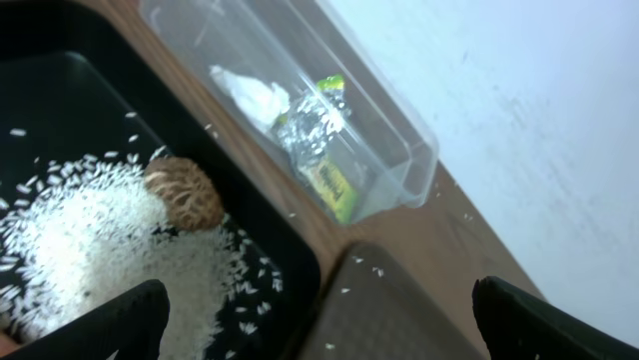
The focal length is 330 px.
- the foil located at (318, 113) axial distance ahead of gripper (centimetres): 26
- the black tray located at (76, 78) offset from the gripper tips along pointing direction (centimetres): 17
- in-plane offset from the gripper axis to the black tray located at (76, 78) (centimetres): left 18; up 4
